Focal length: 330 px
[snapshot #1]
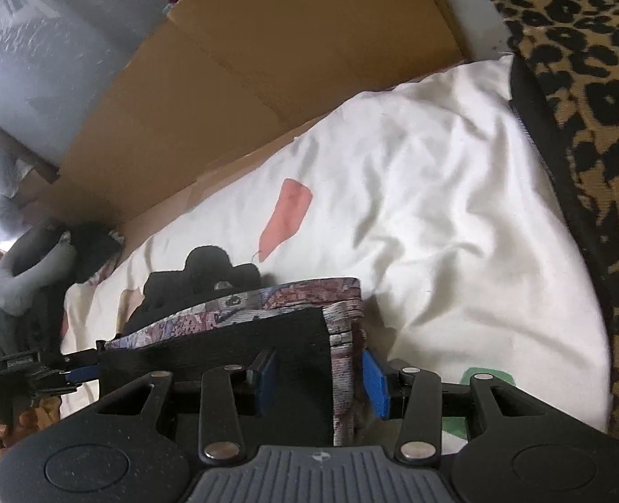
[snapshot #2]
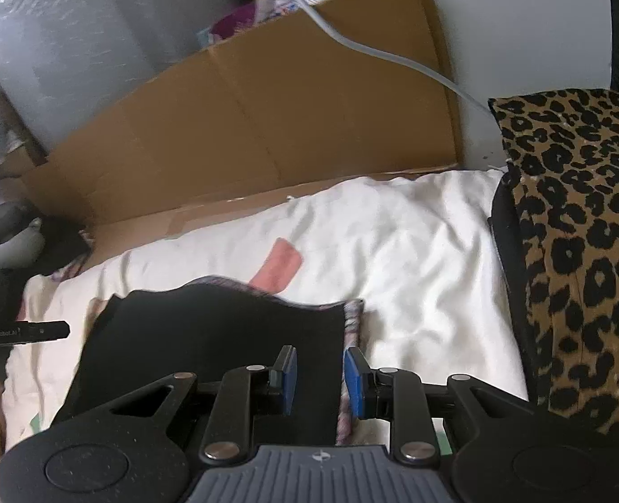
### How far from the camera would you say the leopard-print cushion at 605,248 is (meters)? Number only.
0.135

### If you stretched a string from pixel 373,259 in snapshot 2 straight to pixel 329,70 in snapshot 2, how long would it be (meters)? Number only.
0.193

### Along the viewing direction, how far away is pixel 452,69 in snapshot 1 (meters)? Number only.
0.253

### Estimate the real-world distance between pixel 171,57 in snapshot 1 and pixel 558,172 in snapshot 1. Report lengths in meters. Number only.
0.394

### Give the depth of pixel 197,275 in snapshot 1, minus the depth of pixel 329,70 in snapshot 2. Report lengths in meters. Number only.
-0.067

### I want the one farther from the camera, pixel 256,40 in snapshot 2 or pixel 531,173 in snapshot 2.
pixel 256,40 in snapshot 2

